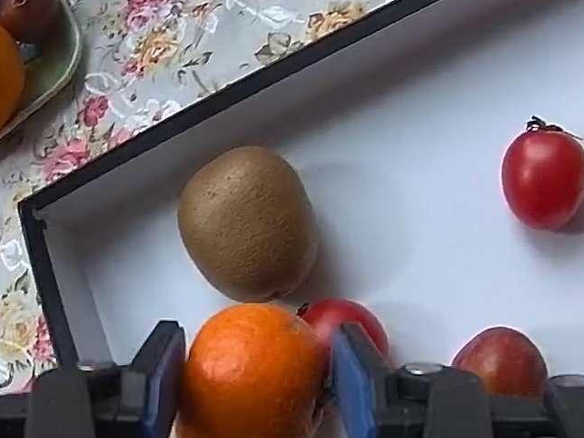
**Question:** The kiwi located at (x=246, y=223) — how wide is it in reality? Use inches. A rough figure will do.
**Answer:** 2 in

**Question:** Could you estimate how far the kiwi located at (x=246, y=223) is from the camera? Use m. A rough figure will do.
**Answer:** 0.24 m

